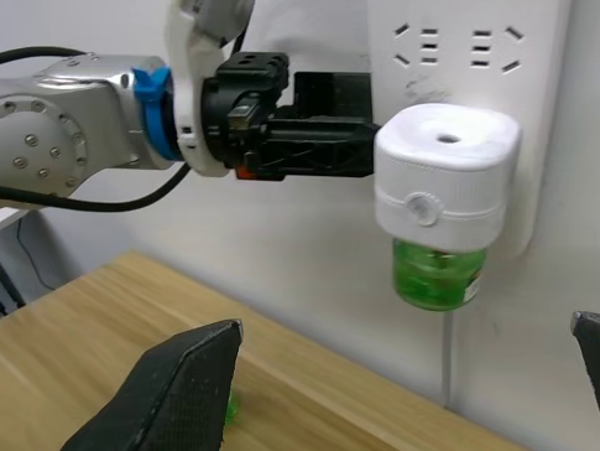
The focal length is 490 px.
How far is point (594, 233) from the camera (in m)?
0.253
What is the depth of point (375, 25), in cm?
21.7
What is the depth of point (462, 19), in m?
0.201
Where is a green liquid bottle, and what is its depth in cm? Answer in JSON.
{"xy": [437, 281], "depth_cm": 21.5}
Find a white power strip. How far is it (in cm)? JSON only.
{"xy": [473, 46], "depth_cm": 20.6}
